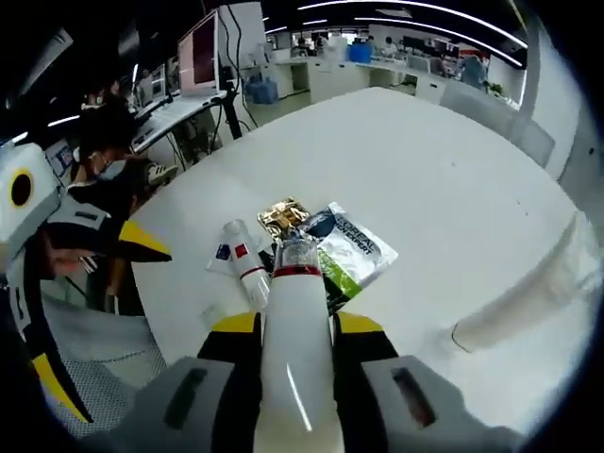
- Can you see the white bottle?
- yes
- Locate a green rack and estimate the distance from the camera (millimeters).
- I can't tell, because I don't see any green rack.
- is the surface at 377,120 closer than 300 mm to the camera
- no
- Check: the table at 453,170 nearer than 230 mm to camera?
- no
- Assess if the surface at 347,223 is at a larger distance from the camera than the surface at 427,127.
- no
